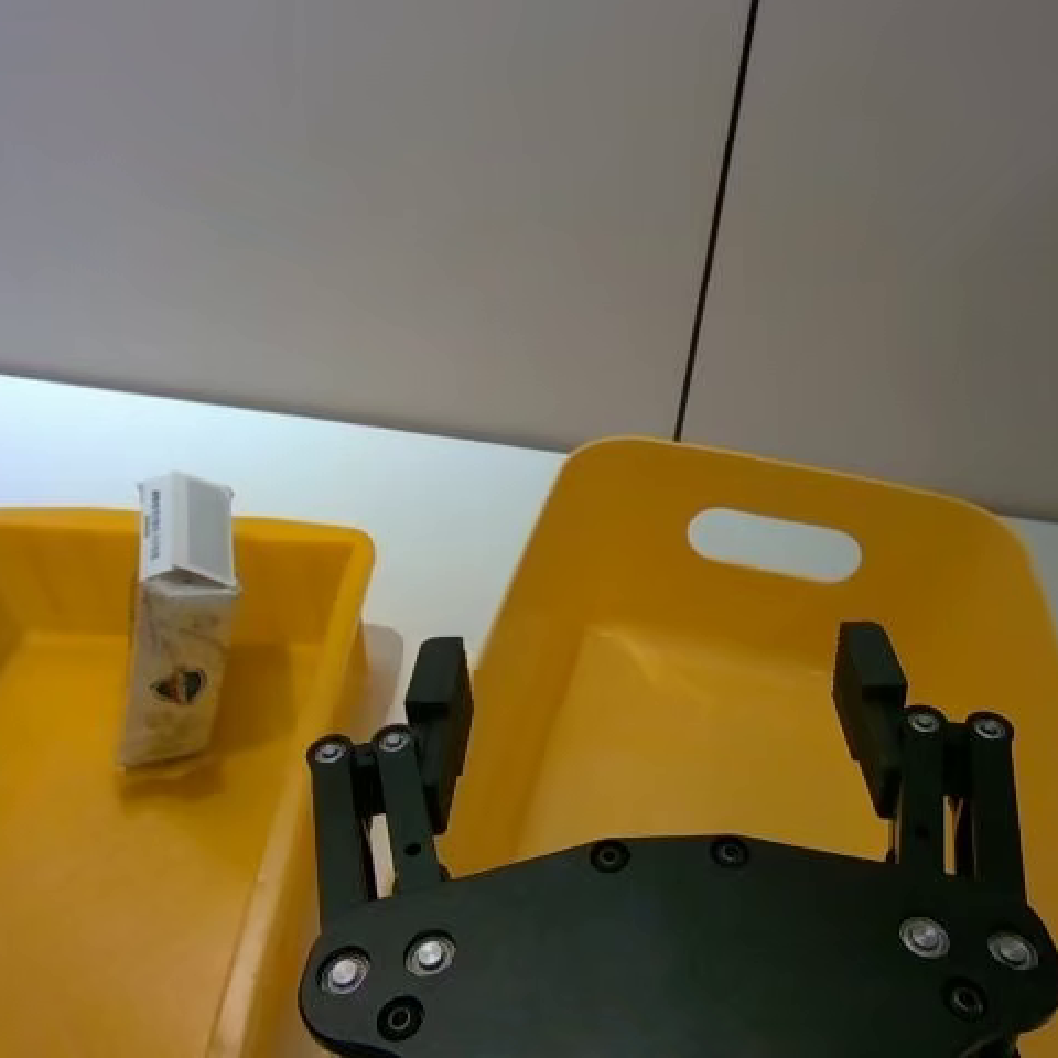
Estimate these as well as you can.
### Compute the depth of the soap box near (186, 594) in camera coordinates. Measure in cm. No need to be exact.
~31 centimetres.

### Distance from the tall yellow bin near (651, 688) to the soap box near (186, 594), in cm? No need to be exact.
~22 centimetres.

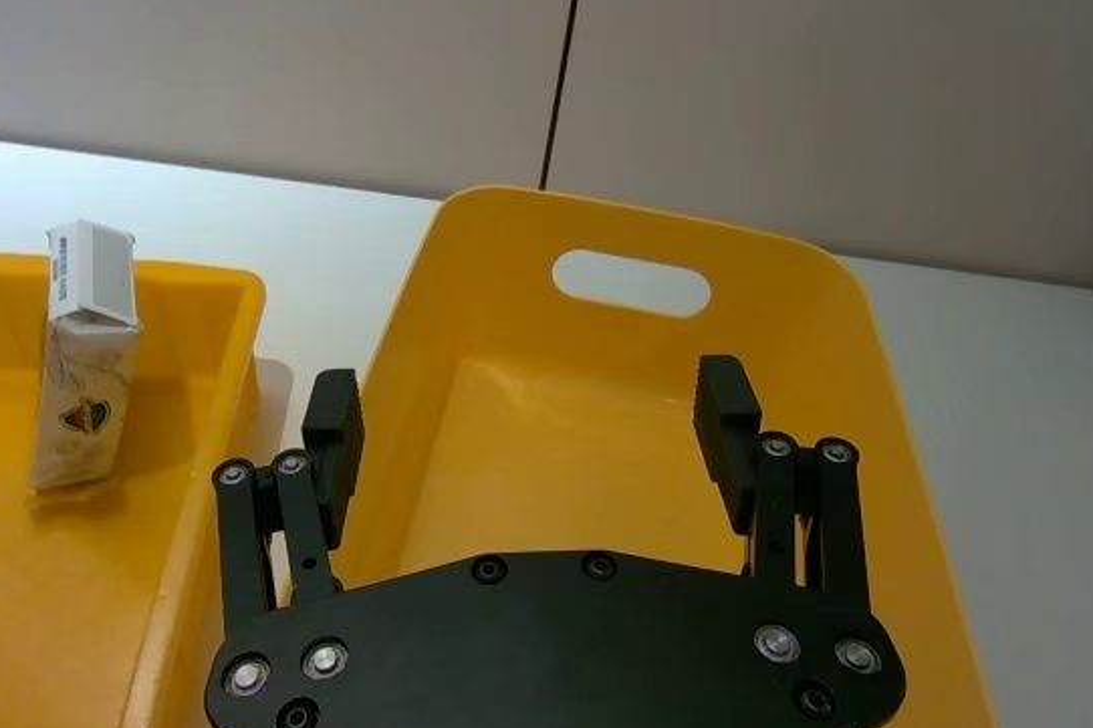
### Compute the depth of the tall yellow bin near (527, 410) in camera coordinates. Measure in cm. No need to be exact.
~43 centimetres.

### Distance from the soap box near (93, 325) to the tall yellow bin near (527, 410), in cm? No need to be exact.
~22 centimetres.

